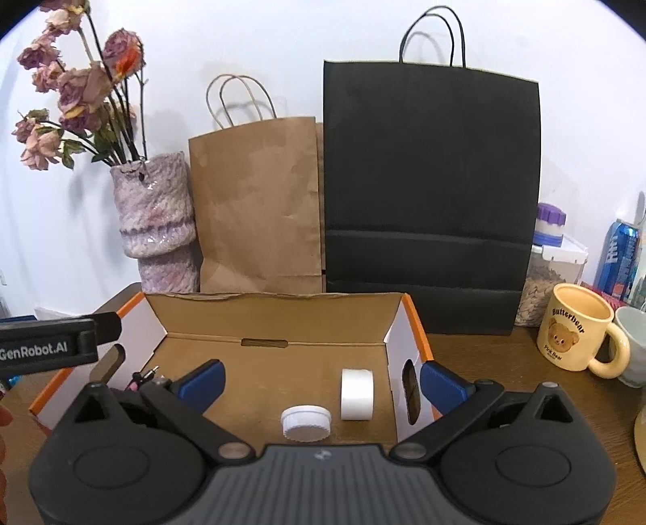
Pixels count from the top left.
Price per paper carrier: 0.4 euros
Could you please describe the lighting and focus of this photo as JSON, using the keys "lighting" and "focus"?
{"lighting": "bright", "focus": "mostly sharp"}

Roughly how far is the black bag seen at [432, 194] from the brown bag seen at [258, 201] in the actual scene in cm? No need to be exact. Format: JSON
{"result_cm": 23}

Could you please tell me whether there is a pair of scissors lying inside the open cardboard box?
No, there are no scissors inside the box.

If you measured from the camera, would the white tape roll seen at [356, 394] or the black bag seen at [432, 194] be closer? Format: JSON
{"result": "white tape roll"}

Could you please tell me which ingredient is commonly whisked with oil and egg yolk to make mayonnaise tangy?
Vinegar or lemon juice

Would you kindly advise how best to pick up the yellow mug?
Hold it by its handle, keeping it upright.

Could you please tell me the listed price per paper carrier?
0.4 euros

